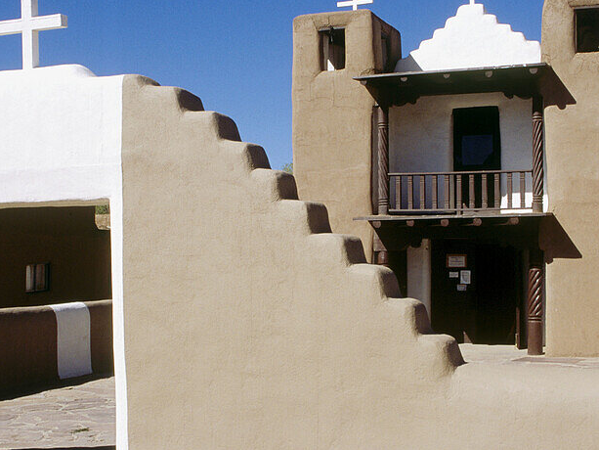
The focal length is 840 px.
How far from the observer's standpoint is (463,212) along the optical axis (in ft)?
54.0

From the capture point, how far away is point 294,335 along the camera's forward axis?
224 inches

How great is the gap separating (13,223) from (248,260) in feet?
48.1

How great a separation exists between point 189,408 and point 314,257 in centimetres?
143

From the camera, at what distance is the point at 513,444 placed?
16.9 ft

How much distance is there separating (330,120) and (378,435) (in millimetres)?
12817

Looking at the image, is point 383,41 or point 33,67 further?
point 383,41

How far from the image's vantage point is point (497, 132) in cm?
1771

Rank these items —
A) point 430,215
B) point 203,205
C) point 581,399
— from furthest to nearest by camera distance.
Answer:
point 430,215
point 203,205
point 581,399

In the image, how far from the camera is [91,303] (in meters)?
15.4

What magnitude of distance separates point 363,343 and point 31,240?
15.8m

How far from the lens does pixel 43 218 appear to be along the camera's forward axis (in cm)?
2021

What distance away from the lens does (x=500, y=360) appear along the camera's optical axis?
14895 mm

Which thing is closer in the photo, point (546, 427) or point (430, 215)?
point (546, 427)

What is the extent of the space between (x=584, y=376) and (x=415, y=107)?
44.1 ft

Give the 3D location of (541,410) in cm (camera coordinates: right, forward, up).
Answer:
(149, 512, -114)

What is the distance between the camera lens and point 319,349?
18.5ft

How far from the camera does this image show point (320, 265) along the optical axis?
5.64 m

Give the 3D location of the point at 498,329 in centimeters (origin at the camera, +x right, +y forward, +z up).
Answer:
(436, 1827, -228)

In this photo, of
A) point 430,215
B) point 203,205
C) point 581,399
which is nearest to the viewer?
point 581,399

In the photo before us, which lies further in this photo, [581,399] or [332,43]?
[332,43]

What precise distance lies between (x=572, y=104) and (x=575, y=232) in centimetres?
245

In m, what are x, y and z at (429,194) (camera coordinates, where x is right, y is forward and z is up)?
(2.79, 18.01, 0.66)
